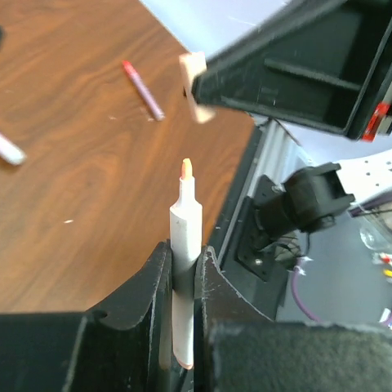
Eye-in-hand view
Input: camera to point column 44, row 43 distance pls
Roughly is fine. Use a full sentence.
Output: From where the picture was taken, point column 44, row 43 is about 412 millimeters away.
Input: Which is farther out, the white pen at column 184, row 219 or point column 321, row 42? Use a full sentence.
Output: When the white pen at column 184, row 219 and point column 321, row 42 are compared by camera distance, the farther is point column 321, row 42.
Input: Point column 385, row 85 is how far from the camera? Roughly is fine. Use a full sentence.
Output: The image puts point column 385, row 85 at a depth of 146 millimeters.
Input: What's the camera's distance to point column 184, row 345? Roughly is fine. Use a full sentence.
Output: The scene depth at point column 184, row 345 is 133 millimeters.
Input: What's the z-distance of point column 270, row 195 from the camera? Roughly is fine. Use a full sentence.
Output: The camera sees point column 270, row 195 at a depth of 580 millimeters.
